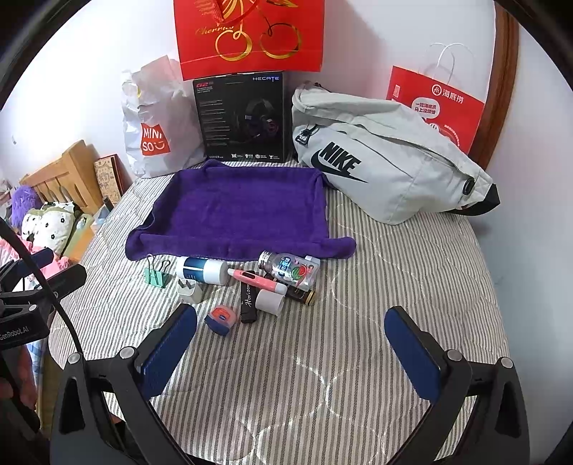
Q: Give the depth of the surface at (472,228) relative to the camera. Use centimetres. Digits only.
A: 39.5
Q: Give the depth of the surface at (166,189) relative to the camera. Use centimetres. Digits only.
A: 41.2
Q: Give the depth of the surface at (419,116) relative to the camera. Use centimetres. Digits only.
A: 28.3
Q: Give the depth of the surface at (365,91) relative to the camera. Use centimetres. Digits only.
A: 42.6
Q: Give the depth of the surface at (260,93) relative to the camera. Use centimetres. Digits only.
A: 38.6
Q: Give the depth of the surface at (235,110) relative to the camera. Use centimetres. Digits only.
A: 42.1
